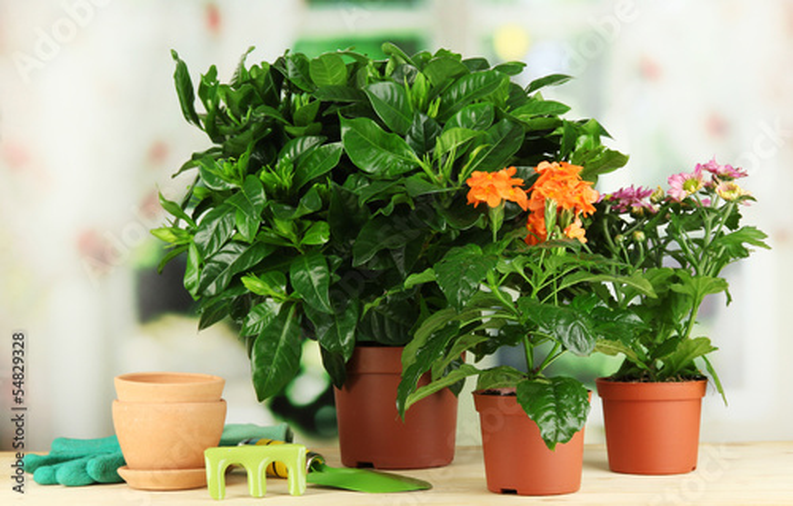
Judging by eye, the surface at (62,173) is 4.8 feet from the camera.
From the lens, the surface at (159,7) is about 4.8 feet away.
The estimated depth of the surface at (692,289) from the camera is 4.0 feet.
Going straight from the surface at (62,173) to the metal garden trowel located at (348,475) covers 1.7 feet.
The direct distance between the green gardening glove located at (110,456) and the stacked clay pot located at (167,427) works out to 0.3 feet.
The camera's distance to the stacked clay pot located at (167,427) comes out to 3.8 feet.
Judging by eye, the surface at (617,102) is 4.8 feet from the camera.
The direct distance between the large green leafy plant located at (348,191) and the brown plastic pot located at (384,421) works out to 0.8 feet.
